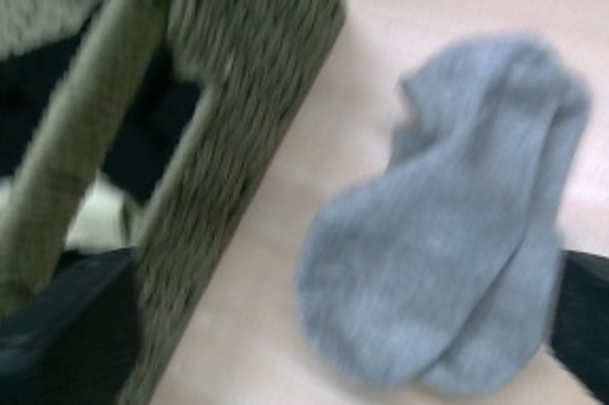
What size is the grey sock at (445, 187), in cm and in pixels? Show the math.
Actual size ≈ 14.7 cm
Edges: (331, 360), (537, 49)
Size in pixels = √((537 - 331)² + (360 - 49)²) = 373 px
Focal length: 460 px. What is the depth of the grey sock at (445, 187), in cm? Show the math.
Depth = focal length × actual size / size in pixels = 460 × 14.7 / 373 = 18.1 cm
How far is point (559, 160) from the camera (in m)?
0.19
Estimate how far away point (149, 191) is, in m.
0.20
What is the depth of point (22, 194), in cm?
11.2
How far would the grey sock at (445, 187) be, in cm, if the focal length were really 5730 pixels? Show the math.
Depth = focal length × actual size / size in pixels = 5730 × 14.7 / 373 = 225.8 cm
